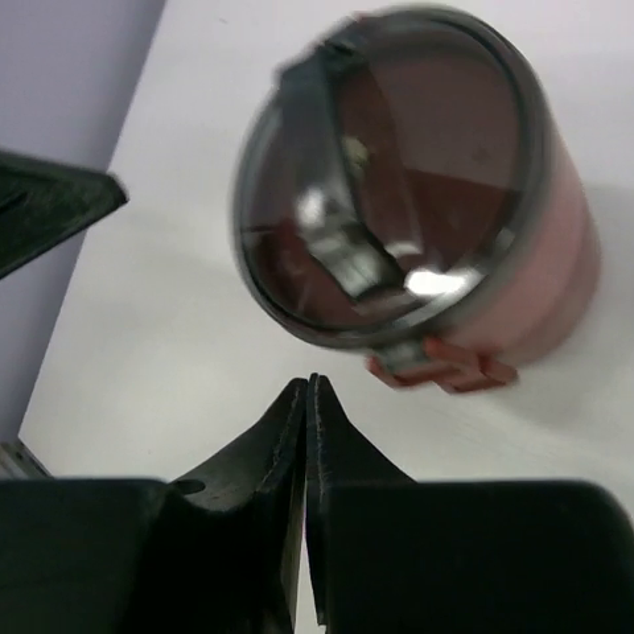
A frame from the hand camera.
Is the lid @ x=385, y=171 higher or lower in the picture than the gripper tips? Higher
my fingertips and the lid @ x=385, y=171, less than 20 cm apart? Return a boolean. True
